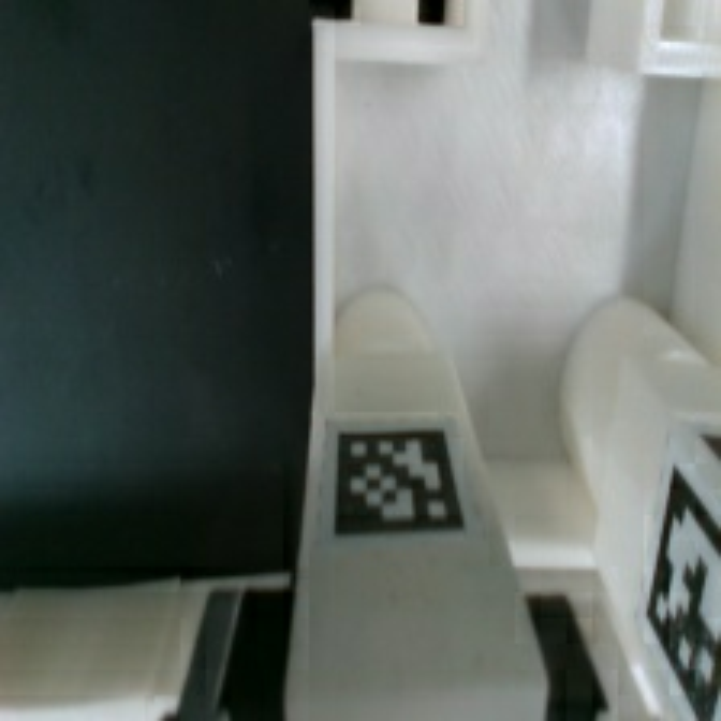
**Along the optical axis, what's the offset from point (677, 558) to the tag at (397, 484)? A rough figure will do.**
around -23 millimetres

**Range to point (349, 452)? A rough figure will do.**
around 84 millimetres

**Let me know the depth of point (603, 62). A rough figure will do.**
around 130 millimetres

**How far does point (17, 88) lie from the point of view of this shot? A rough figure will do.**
around 131 millimetres

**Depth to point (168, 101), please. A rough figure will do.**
around 133 millimetres

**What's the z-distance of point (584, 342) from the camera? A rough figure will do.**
around 147 millimetres

